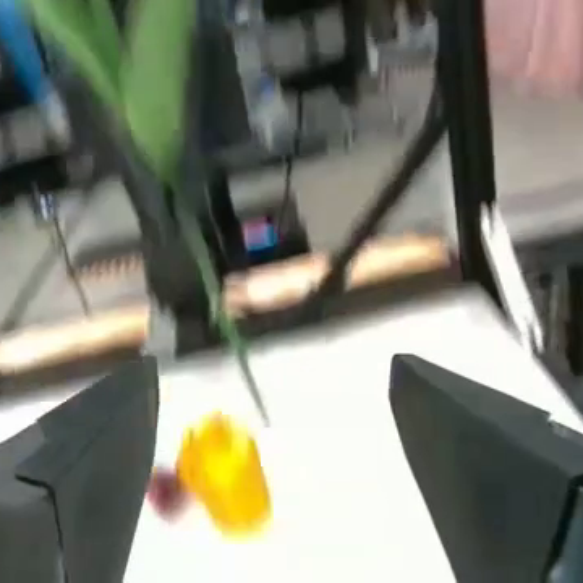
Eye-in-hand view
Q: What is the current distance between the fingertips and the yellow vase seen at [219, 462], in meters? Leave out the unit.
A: 0.347
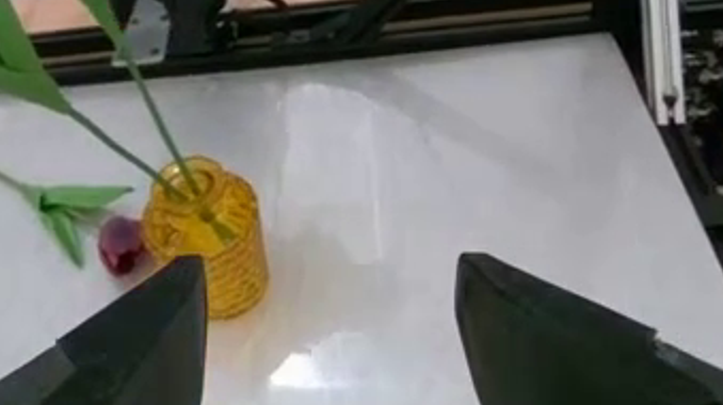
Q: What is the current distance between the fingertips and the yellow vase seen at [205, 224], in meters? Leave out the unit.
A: 0.302
